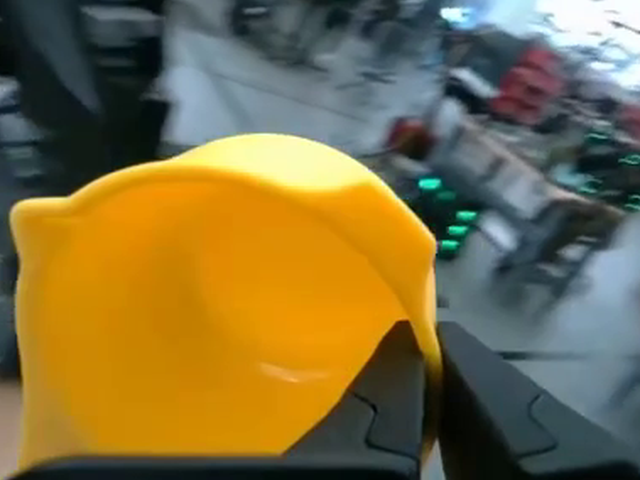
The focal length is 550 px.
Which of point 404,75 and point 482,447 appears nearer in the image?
point 482,447

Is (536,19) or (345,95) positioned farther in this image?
(345,95)

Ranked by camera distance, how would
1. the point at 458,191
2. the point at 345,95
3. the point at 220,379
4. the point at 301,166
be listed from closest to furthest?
the point at 301,166 → the point at 220,379 → the point at 458,191 → the point at 345,95

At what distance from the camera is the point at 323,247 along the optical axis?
0.461 feet

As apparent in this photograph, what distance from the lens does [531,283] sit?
376.2cm

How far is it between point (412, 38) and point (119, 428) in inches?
218.79

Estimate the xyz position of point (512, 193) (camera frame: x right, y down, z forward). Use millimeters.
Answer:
(1423, -342, 3922)

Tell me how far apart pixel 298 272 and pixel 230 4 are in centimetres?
625.3

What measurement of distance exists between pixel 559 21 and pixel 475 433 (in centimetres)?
525.2

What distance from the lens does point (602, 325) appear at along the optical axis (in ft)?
13.24

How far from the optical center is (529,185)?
12.635 feet

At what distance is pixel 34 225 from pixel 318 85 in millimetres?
5767

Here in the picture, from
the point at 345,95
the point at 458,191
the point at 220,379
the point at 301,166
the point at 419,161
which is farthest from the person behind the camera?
the point at 345,95

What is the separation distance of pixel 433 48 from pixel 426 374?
17.833 ft

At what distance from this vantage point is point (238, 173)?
104mm

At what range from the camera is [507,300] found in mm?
3734

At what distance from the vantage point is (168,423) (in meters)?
0.13

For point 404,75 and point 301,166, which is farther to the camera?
point 404,75

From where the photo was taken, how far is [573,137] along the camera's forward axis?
11.905 feet

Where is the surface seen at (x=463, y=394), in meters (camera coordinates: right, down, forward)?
(0.020, 0.022, 0.074)

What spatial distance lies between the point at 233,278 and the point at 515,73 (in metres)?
4.54

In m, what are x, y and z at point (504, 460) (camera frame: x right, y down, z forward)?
(0.021, 0.025, 0.059)

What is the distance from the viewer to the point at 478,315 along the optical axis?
3.35 m
